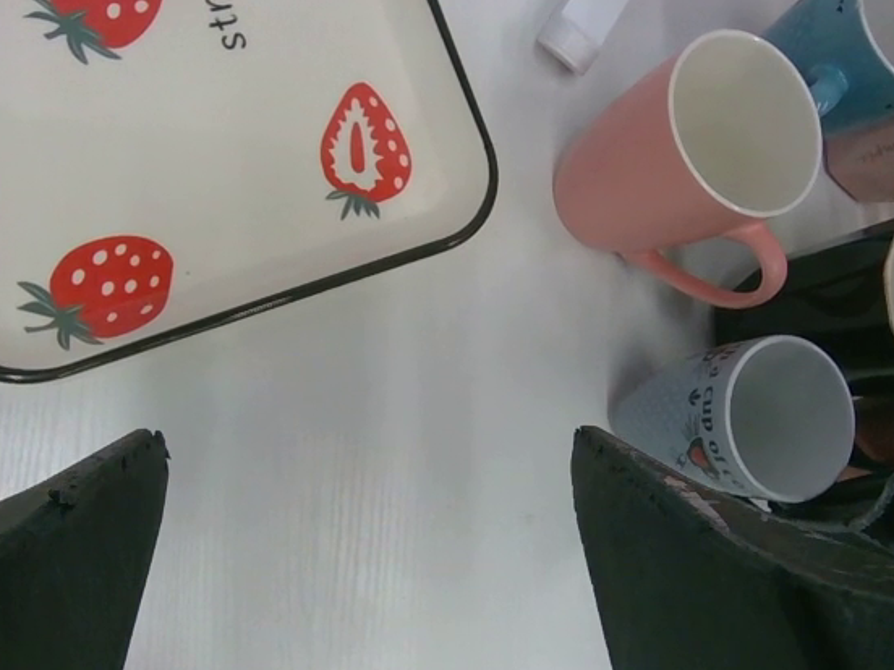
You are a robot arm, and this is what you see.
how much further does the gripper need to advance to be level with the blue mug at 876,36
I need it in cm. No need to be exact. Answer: 26
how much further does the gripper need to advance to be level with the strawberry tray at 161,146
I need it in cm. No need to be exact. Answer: 19
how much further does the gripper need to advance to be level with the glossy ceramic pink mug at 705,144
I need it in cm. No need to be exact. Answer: 21
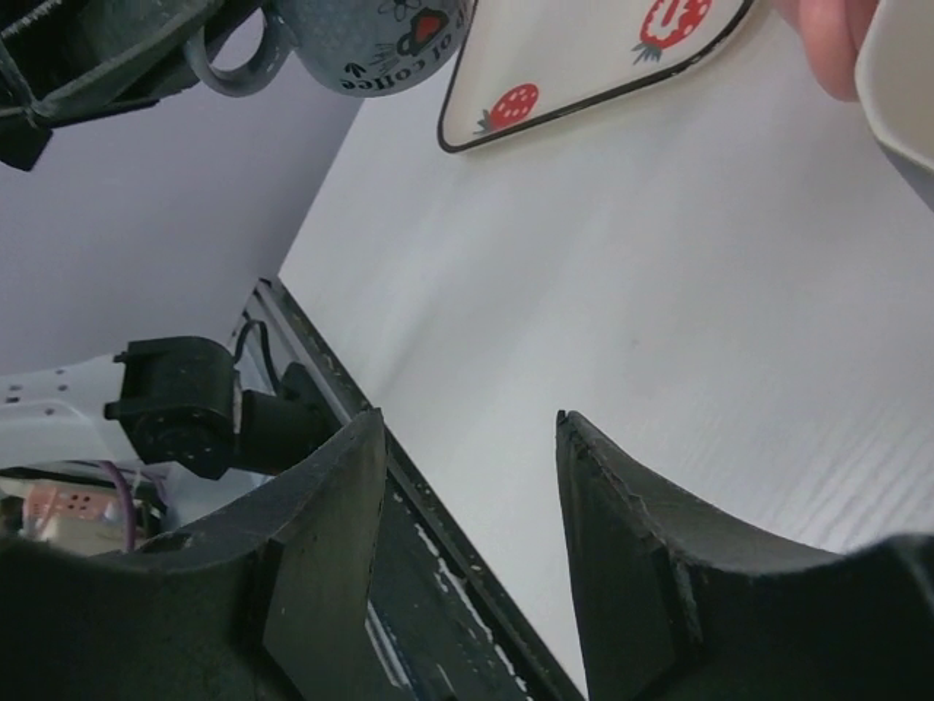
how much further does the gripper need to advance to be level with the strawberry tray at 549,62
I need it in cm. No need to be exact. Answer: 35
